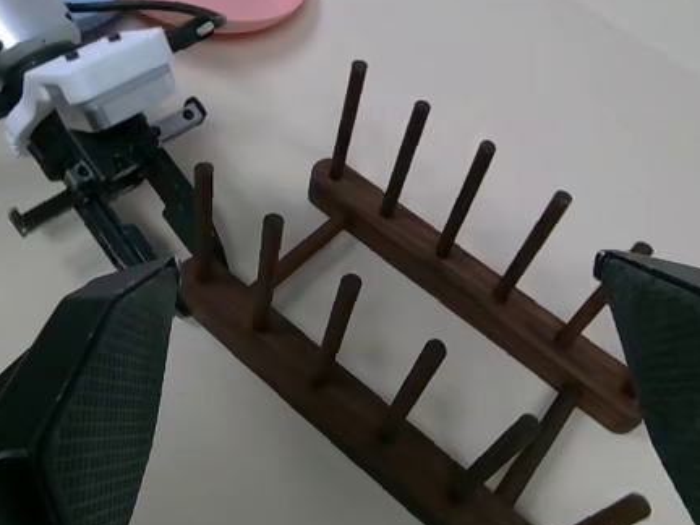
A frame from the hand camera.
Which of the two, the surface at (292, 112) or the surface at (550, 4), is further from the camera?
surface at (550, 4)
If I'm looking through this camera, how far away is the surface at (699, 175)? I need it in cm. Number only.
43.1
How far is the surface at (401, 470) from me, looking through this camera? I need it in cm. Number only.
28.0
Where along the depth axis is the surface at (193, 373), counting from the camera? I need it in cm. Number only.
29.5
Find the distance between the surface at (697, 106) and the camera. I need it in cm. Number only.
47.6
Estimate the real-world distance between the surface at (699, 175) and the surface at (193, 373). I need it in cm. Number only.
35.1
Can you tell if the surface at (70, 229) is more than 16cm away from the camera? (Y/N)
Y.
